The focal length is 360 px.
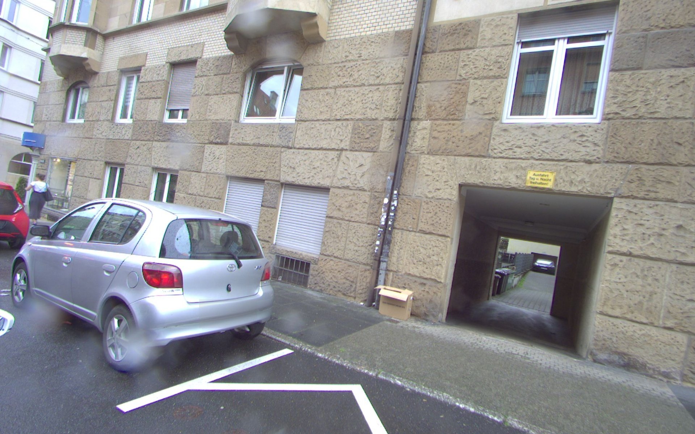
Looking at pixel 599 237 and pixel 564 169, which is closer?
pixel 564 169

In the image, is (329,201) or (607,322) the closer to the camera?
(607,322)

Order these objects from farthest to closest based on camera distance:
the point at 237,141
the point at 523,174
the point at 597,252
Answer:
the point at 237,141 > the point at 597,252 > the point at 523,174

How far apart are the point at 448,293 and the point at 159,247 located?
4968 mm

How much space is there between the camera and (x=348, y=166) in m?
7.33

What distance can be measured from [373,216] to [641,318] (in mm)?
4328

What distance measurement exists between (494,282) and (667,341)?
34.3 ft

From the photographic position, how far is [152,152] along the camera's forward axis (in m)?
11.0

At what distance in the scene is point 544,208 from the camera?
743 cm

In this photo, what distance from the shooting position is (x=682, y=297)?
182 inches

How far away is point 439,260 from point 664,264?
3.02 m

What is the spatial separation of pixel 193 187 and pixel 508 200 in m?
8.00

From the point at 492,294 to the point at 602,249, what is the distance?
995cm

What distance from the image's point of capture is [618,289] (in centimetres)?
496

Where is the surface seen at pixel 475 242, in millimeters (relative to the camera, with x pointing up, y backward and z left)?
(-453, -10826, -3818)

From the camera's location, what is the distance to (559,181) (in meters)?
5.42

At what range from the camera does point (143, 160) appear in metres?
11.3

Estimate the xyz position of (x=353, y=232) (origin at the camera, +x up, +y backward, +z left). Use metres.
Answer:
(-0.10, -7.15, -0.09)

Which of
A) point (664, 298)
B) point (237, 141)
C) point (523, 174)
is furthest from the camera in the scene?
point (237, 141)

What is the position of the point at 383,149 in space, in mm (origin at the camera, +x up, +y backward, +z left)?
(1449, -7004, -667)

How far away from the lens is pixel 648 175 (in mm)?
4881

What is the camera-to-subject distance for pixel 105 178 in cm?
1259

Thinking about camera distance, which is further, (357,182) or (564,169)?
(357,182)
